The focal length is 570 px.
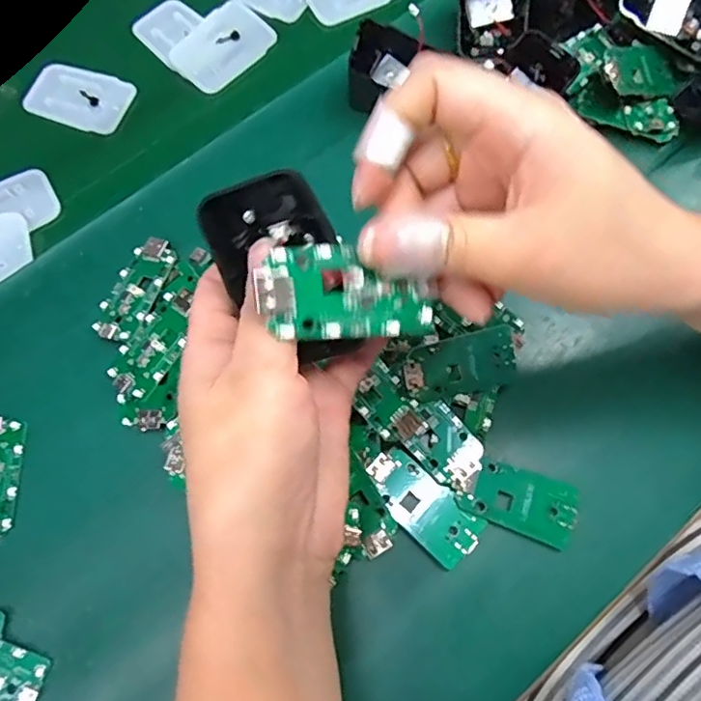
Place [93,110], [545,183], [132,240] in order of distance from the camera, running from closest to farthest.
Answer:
[545,183] → [132,240] → [93,110]

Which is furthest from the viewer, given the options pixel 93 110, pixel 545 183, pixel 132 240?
pixel 93 110

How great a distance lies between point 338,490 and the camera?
0.198m

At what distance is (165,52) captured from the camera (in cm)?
39.0

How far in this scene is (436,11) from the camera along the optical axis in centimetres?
36.3

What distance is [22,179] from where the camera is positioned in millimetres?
361

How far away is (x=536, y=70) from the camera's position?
0.343 m

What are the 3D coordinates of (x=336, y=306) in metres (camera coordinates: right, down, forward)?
(-0.005, -0.015, 0.189)

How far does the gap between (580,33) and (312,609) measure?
389mm

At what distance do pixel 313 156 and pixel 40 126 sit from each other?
18.2cm

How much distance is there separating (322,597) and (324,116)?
11.43 inches

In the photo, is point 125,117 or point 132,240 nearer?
point 132,240

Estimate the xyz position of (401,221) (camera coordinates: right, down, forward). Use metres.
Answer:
(0.016, -0.042, 0.183)

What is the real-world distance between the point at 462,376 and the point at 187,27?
1.026 feet

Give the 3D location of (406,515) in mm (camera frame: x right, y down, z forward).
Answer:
(28, 83, 285)

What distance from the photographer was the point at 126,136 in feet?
1.237

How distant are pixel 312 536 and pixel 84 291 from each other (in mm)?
229

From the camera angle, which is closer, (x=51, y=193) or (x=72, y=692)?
(x=72, y=692)

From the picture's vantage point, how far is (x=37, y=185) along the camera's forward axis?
0.362 metres

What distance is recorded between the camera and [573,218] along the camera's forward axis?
172 millimetres

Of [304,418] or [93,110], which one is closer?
[304,418]

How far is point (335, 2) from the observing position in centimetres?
40.5

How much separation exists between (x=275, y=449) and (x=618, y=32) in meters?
0.381
